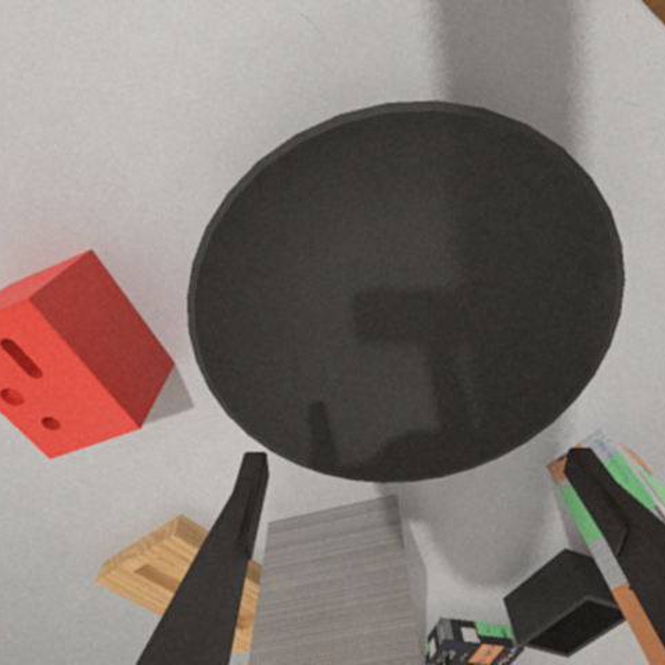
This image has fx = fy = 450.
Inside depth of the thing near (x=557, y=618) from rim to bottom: 3 centimeters
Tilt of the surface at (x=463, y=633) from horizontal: 90 deg
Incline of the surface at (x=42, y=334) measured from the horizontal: 0 deg
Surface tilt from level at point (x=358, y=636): 90 deg
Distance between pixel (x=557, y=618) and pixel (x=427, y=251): 31 centimeters
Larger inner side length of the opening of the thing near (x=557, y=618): 7 centimeters
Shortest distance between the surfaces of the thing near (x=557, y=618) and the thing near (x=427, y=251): 18 centimeters
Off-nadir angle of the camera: 31 deg
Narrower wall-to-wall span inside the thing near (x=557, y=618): 4 centimeters
